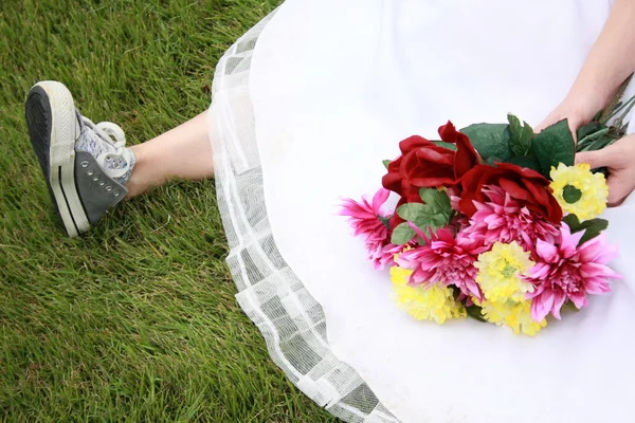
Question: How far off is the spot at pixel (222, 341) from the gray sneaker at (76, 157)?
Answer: 0.4 m

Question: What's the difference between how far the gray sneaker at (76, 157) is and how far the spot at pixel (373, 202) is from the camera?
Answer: 0.3 m

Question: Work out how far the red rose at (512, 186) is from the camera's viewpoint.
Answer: 1.3 m

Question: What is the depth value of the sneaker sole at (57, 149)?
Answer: 1.8 m

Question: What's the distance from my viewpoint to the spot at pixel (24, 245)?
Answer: 1.9 m

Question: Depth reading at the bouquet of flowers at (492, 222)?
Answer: 1.4 m

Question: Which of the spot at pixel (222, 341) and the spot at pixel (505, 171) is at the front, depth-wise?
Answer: The spot at pixel (505, 171)

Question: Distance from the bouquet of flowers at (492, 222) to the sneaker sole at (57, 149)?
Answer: 0.8 m

